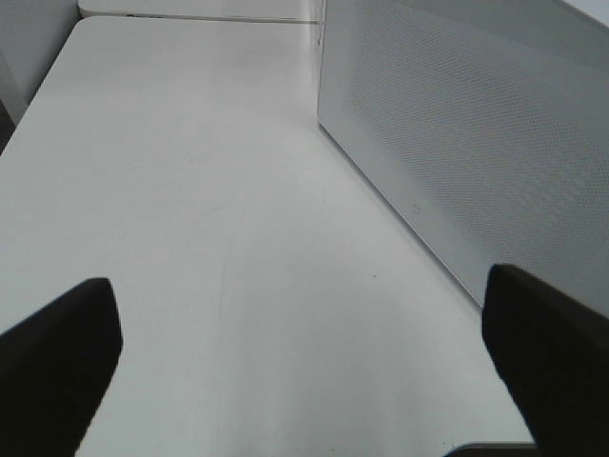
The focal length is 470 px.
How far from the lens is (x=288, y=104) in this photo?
57.4 centimetres

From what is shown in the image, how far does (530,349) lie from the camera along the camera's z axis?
0.102 metres

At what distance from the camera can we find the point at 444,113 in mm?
356

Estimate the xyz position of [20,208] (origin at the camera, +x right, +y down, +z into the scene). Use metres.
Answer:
(-0.270, 0.001, 0.453)

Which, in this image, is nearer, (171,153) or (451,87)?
(451,87)

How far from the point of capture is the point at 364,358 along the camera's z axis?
37.1 cm

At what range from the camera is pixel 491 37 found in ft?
0.976

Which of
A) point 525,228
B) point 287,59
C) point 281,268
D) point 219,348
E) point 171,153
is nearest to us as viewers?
point 525,228

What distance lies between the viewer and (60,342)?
0.095m

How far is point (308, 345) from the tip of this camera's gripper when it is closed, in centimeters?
26.7

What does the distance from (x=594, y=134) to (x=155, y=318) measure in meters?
0.334

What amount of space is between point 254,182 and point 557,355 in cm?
41.1

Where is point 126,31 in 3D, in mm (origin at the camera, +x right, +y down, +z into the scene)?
(-247, -246, 663)

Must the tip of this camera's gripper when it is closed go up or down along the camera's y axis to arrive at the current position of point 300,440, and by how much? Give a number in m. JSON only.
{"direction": "down", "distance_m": 0.131}

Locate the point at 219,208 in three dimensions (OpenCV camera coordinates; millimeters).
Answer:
(-82, 1, 463)

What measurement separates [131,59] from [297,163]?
0.284 m

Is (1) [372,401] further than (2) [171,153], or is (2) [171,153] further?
(2) [171,153]

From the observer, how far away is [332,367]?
36.5cm

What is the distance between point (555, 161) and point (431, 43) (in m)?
0.122

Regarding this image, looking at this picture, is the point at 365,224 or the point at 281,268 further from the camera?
the point at 365,224

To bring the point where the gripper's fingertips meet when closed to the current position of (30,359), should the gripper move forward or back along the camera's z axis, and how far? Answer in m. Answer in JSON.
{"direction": "back", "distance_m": 0.036}

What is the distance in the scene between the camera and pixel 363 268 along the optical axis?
1.395ft

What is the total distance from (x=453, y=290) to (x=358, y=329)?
95 mm

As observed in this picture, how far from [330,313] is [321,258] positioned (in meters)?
0.055

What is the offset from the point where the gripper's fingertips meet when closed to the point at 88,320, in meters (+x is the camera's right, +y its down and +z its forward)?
(-0.048, -0.007, -0.016)

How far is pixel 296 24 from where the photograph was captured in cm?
69.4

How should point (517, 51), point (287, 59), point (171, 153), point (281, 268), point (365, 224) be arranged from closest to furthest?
point (517, 51) < point (281, 268) < point (365, 224) < point (171, 153) < point (287, 59)
